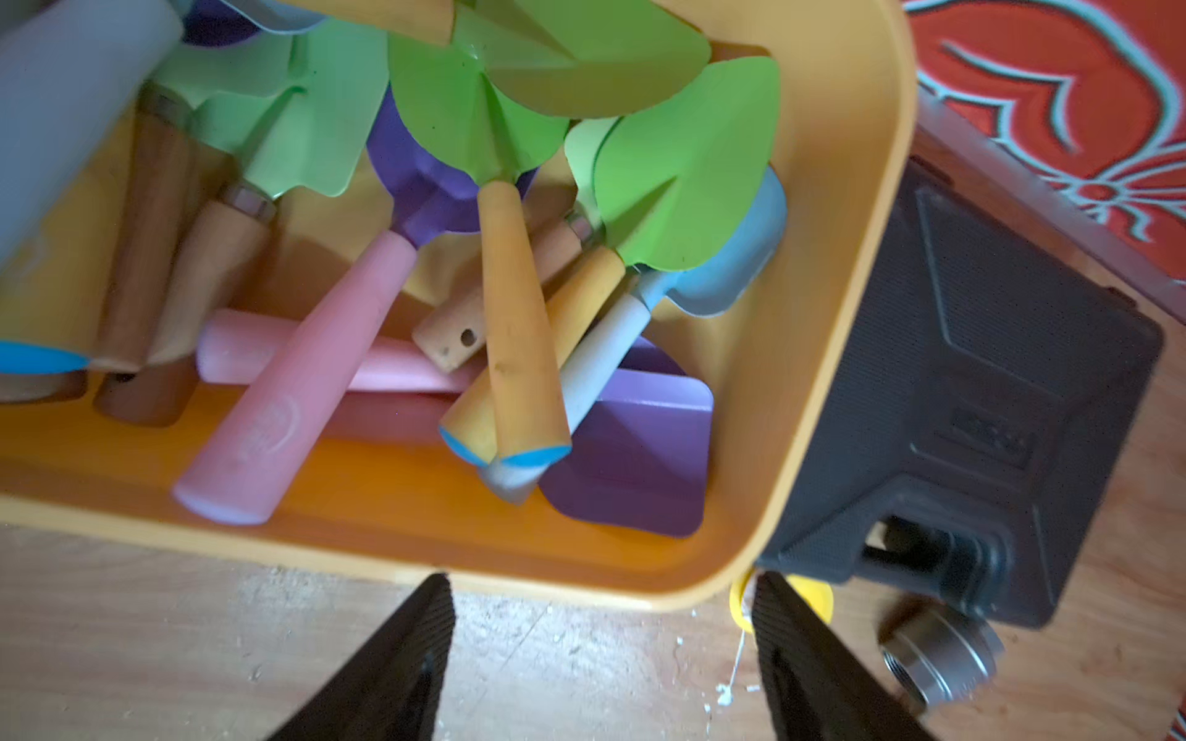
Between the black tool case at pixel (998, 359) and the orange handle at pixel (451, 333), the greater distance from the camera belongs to the black tool case.
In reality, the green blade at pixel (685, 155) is 0.077 m wide.
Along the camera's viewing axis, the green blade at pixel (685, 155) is 0.200 m out.
